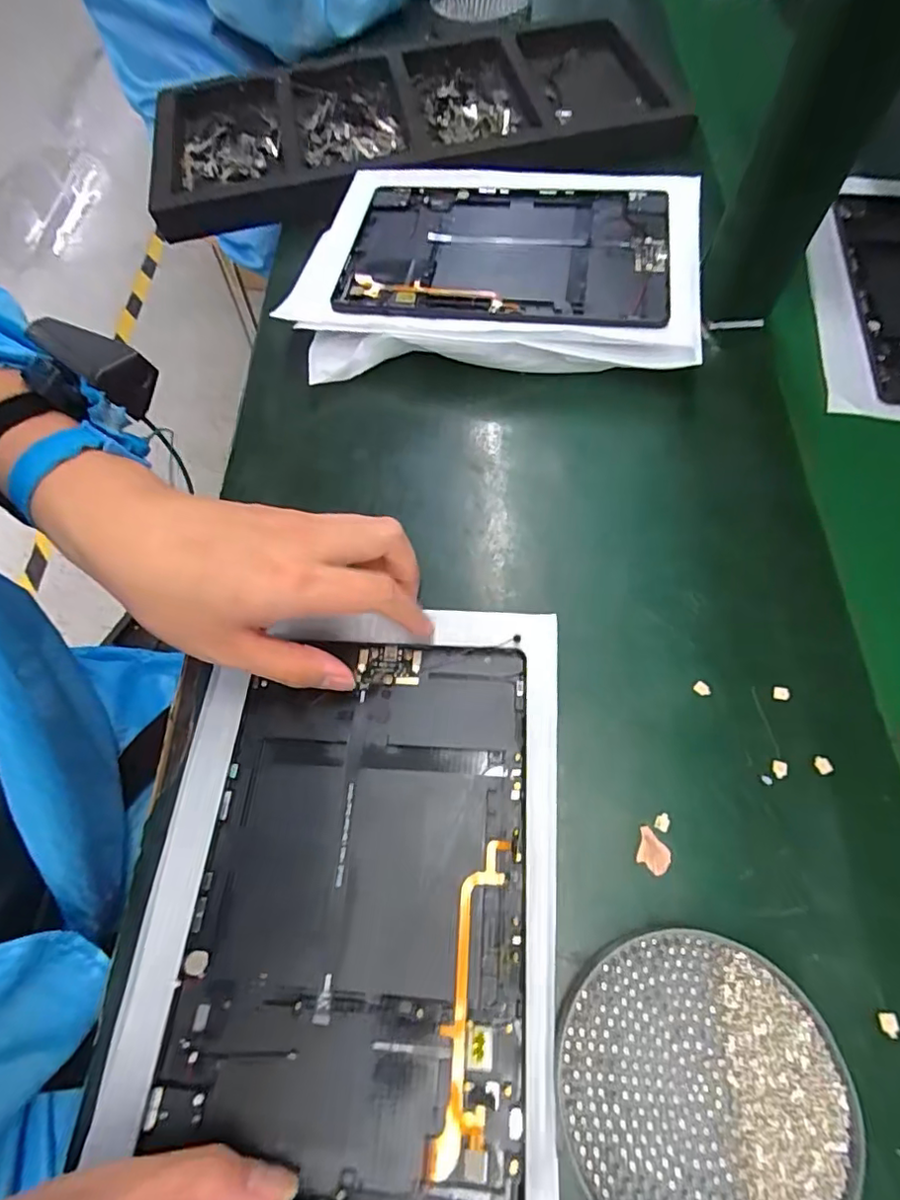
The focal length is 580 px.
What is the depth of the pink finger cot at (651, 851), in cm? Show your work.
Edges: (652, 829), (652, 875)
True size ≈ 2.3 cm
Size in the image = 875 − 829 = 46 px
Distance = focal length × true size ÷ size in the image = 580 × 2.3 ÷ 46 = 29.0 cm
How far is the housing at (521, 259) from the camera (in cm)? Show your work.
Edges: (348, 254), (668, 263)
True size ≈ 24.4 cm
Size in the image = √((668 − 348)² + (263 − 254)²) = 320 px
Distance = focal length × true size ÷ size in the image = 580 × 24.4 ÷ 320 = 44.2 cm
